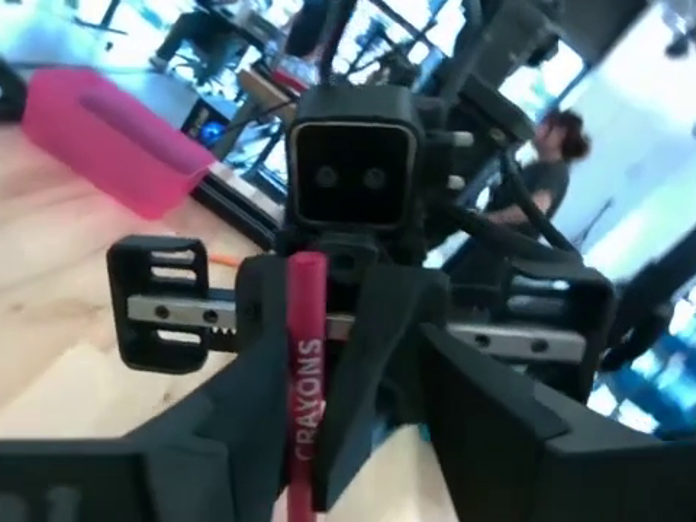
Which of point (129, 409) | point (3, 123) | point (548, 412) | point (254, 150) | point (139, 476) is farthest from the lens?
point (254, 150)

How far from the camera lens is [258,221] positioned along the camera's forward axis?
25.51 inches

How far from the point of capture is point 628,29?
142.90 inches

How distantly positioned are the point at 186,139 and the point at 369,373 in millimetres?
521

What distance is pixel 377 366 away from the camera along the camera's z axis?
128 millimetres

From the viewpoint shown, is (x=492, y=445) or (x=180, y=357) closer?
(x=492, y=445)

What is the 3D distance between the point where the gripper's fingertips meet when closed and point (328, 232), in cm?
8.6

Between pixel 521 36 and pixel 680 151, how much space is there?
13.473 feet

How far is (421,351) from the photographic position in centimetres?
10.1

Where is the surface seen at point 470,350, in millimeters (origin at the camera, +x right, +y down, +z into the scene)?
(23, 17, 92)

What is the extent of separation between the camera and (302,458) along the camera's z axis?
104 mm

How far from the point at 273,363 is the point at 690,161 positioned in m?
4.46

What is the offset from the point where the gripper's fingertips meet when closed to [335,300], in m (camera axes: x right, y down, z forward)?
(-0.006, -0.005, 0.068)

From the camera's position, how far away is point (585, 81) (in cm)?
374.9

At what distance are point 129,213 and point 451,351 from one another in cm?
47.0

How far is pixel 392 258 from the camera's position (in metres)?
0.19

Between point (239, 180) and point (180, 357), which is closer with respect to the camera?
point (180, 357)

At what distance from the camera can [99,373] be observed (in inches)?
11.98

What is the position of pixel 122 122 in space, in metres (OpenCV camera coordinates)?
(-0.276, -0.170, 0.553)

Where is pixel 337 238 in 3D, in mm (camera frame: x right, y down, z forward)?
(-5, -9, 184)

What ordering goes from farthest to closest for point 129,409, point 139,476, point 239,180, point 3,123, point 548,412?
1. point 239,180
2. point 3,123
3. point 129,409
4. point 548,412
5. point 139,476

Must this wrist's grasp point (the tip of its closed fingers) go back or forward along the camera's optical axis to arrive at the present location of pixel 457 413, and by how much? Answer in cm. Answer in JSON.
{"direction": "back", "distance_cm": 2.7}

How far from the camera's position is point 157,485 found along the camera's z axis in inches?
1.38

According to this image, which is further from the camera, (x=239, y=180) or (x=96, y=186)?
(x=239, y=180)

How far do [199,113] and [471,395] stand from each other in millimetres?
2575

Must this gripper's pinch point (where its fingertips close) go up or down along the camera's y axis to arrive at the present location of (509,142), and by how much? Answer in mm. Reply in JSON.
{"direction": "up", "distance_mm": 81}

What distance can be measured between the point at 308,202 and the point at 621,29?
433.0cm
